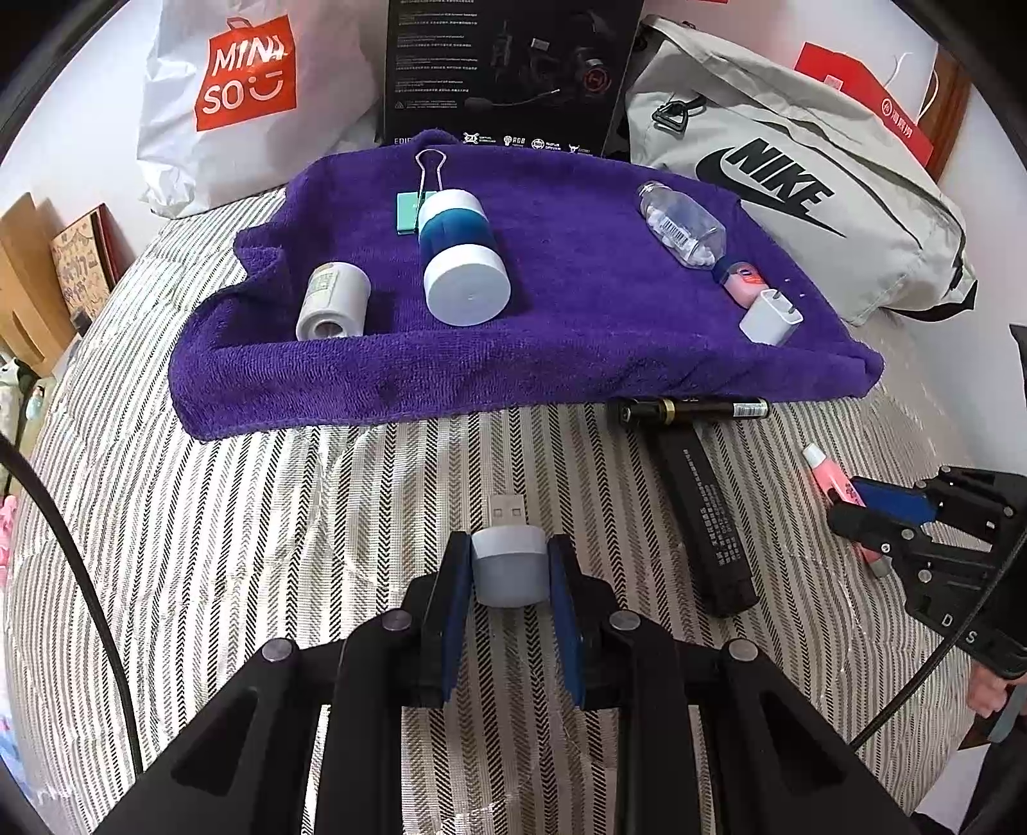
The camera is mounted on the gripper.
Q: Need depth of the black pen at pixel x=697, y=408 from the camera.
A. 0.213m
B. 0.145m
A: B
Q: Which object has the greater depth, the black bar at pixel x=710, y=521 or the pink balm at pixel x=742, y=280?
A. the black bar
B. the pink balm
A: B
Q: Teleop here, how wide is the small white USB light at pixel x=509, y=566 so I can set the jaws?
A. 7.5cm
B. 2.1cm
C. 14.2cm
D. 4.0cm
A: B
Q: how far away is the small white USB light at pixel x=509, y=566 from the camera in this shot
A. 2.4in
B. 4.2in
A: B
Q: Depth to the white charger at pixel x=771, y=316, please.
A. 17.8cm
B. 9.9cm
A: A
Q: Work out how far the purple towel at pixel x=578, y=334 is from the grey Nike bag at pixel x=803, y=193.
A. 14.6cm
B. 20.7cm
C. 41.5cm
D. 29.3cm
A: D
